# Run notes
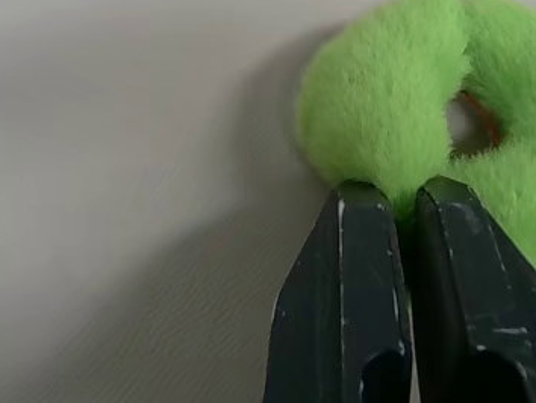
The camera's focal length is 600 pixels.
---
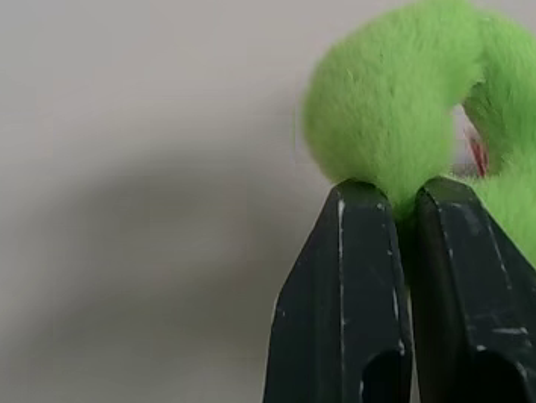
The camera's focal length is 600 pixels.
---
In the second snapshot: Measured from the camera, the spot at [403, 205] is 3.4 in away.
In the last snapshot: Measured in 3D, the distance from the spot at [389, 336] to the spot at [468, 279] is 0.5 in.
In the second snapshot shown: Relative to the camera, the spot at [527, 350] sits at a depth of 2.4 in.
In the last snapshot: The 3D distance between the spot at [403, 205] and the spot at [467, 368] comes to 1.2 in.
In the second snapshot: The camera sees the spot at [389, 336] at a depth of 2.4 in.
